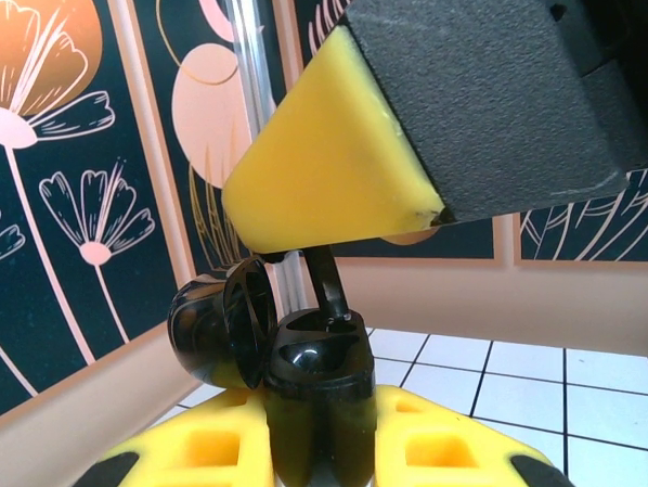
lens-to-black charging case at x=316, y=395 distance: 0.068 meters
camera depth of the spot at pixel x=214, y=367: 0.076 meters
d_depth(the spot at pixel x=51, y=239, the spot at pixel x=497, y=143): 0.436 meters
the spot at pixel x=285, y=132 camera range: 0.072 meters
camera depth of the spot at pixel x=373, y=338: 0.740 meters
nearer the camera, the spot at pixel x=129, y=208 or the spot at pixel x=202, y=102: the spot at pixel x=129, y=208
